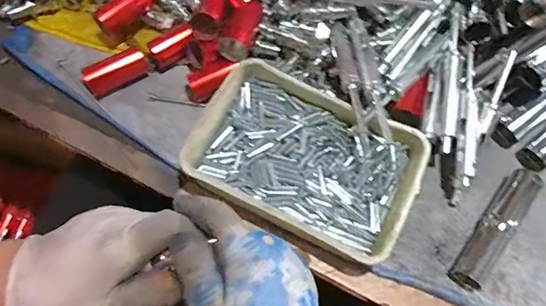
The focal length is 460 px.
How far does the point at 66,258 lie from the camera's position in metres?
0.294

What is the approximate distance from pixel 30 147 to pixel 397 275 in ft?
2.278

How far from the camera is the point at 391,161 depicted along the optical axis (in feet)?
1.454

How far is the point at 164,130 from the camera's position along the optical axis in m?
0.469

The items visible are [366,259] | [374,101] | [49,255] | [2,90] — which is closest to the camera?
[49,255]

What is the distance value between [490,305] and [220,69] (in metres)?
0.335

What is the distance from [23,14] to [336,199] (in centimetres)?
38.9

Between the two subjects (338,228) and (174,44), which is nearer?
(338,228)

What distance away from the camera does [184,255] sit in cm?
28.1

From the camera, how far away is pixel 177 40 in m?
0.483

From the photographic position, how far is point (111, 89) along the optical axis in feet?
1.563

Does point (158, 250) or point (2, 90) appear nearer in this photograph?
point (158, 250)

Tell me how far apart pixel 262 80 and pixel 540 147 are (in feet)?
0.930

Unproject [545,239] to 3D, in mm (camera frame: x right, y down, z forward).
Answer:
(257, 81, 438)

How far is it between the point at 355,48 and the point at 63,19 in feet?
1.052

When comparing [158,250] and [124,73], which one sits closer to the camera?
[158,250]

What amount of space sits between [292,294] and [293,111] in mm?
220

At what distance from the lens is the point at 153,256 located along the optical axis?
30.7 cm

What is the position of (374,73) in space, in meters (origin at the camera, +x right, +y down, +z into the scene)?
(0.101, -0.080, 0.466)

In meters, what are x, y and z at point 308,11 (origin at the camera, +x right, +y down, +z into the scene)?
(0.037, -0.148, 0.484)

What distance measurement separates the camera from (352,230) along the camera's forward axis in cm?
42.9

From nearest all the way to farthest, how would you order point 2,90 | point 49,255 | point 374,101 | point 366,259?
1. point 49,255
2. point 366,259
3. point 374,101
4. point 2,90

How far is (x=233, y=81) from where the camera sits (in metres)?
0.445
